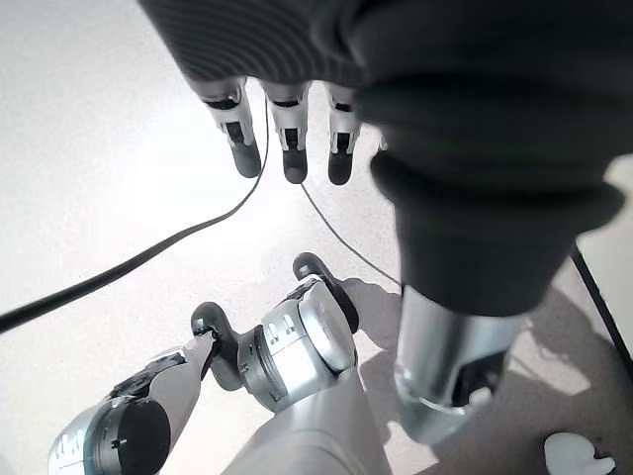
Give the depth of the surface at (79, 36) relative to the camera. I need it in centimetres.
Approximately 63.0 cm
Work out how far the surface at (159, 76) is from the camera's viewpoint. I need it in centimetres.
Approximately 61.4 cm
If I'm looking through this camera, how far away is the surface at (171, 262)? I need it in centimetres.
Approximately 63.5 cm
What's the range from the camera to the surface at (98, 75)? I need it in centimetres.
Approximately 62.7 cm
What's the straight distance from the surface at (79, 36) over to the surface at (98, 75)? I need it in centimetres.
Approximately 9.3 cm
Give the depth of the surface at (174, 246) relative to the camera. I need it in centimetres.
Approximately 63.2 cm
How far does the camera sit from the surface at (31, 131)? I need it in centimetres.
Approximately 64.9 cm
